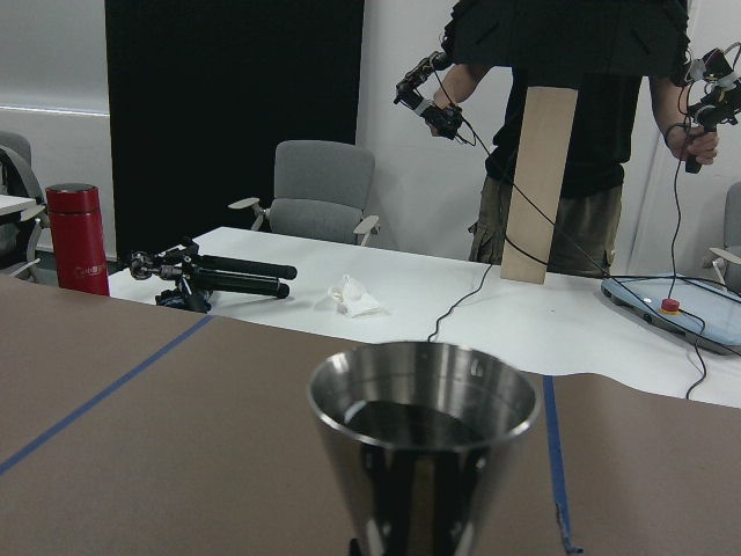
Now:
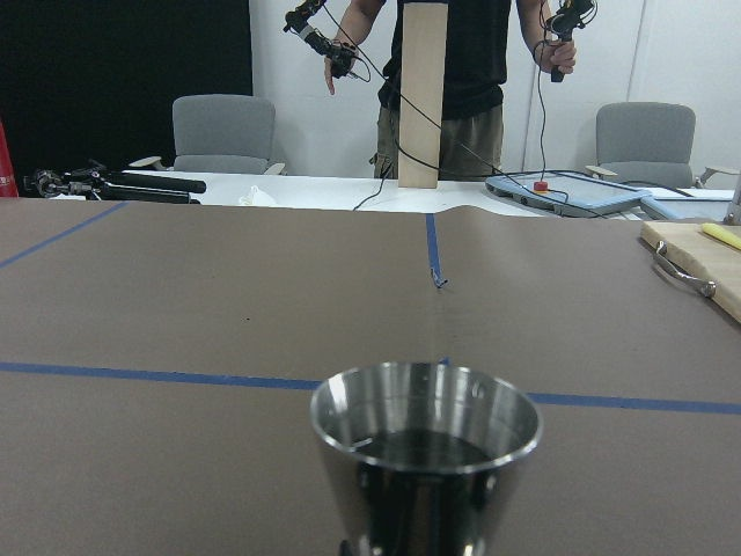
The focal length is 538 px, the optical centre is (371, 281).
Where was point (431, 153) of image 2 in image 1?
[540, 246]
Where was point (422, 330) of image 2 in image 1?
out of view
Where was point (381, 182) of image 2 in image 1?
[483, 272]
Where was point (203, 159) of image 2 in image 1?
[299, 204]
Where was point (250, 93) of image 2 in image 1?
[352, 139]
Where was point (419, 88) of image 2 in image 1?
[535, 181]
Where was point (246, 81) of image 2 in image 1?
[349, 129]
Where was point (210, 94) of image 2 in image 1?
[313, 139]
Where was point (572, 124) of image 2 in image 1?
[696, 197]
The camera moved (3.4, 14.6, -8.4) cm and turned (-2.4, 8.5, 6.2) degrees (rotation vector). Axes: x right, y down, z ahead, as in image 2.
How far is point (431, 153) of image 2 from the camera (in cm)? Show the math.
Match in image 1: (540, 246)
Lens distortion: small
With the camera's turn undone = (540, 246) rotated by (2.4, -8.5, -6.2) degrees = (451, 212)
Parallax in y = 212 − 153 = 59 px
Pixels from centre = 212 − 281 = -69 px
Depth = (focal length × move down − pixels from centre × move ahead) ÷ parallax = (538 × 14.6 − (-69) × (-8.4)) ÷ 59 = (7854.8 − 579.6) ÷ 59 = 7275.2 ÷ 59 = 123.3 cm
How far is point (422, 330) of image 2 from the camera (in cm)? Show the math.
Match in image 1: out of view, so can't triangulate
Depth ≈ 39.6 cm
